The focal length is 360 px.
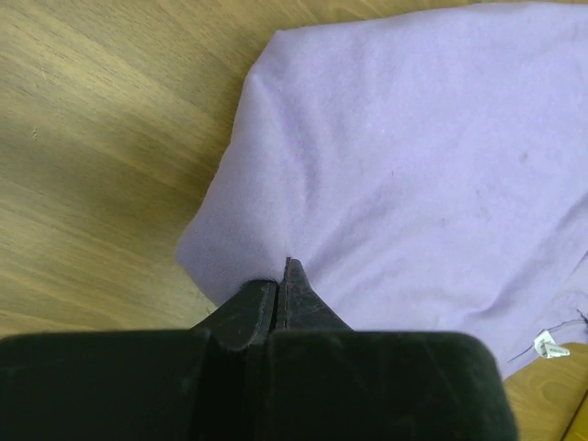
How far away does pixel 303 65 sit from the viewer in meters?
0.189

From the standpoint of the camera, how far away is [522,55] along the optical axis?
0.261m

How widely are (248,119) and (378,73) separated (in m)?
0.087

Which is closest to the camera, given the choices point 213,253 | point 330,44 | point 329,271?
point 213,253

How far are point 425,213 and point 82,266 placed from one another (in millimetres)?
218

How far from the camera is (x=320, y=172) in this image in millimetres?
211

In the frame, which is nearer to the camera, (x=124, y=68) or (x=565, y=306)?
(x=124, y=68)

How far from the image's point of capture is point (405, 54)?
0.701 feet

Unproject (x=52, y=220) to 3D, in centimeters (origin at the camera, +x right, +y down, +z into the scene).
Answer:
(-11.4, -0.2, 16.7)

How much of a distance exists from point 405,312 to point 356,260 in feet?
0.231

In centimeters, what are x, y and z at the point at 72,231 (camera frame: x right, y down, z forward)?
(-10.8, 0.3, 17.2)

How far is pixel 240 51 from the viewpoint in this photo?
18.6 cm

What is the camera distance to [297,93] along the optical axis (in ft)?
0.627

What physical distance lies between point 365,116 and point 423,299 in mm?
149

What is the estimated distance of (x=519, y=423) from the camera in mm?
409

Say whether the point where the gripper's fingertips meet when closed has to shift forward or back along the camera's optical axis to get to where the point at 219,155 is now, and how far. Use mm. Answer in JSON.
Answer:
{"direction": "forward", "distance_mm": 44}

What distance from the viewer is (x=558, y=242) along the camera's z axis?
337 mm

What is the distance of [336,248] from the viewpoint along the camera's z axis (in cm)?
23.0

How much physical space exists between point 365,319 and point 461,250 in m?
0.100

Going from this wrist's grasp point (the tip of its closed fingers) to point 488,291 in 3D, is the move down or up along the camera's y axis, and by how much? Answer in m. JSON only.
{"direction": "down", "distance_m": 0.041}

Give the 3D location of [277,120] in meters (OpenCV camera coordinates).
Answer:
(-0.010, -0.055, 0.187)

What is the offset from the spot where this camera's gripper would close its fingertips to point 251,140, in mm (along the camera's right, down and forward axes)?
(-16, -57, 21)

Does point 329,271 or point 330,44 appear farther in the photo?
point 329,271

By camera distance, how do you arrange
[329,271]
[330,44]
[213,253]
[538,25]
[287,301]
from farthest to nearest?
1. [538,25]
2. [329,271]
3. [330,44]
4. [213,253]
5. [287,301]

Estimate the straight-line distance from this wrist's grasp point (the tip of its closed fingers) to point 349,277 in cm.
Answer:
10.1

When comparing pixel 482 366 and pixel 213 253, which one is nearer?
pixel 482 366

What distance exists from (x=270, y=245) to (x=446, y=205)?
17.6cm
